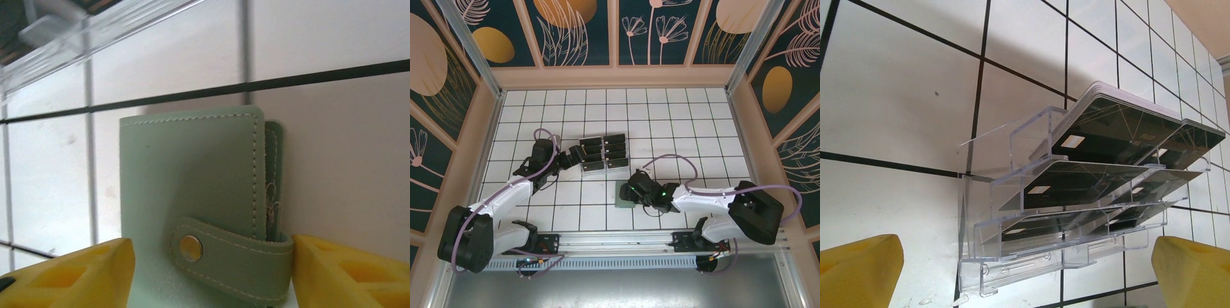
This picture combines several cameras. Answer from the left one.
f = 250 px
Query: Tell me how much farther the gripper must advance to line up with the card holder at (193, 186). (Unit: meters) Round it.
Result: Approximately 0.01 m
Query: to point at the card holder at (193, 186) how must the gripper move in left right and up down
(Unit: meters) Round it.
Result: Left by 0.01 m / up by 0.02 m
